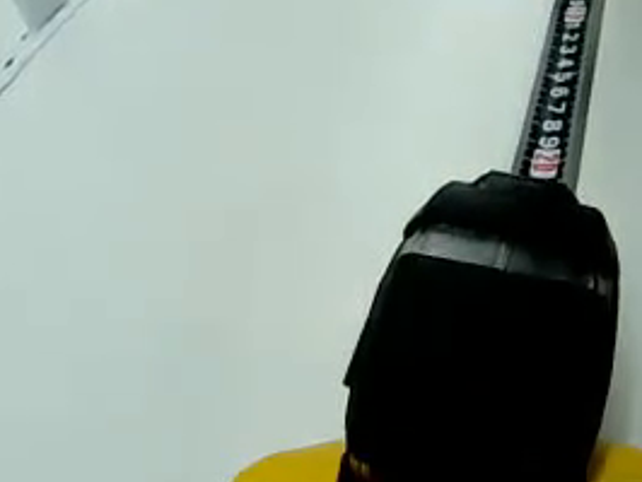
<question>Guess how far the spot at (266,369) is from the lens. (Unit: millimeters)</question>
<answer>174 mm or so.</answer>
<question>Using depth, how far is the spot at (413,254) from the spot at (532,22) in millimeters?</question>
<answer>That's roughly 212 mm.</answer>
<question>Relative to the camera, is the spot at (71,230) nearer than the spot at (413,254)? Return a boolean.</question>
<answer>false</answer>
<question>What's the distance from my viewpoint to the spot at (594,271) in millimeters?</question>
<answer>Roughly 73 mm from the viewpoint.</answer>
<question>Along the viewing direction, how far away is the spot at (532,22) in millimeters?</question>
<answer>232 mm from the camera.</answer>
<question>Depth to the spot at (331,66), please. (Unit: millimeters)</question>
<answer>Looks like 245 mm.</answer>
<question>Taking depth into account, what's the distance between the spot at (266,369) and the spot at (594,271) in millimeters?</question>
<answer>About 125 mm apart.</answer>
